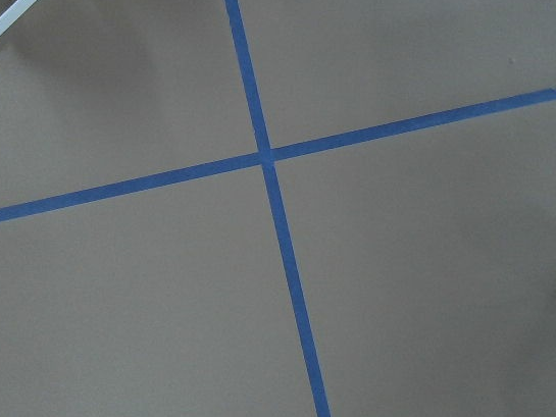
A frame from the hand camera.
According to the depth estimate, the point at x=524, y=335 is 37.4 cm from the camera.
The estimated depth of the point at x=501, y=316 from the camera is 37.3 cm.
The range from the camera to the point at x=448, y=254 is 37.2 cm.
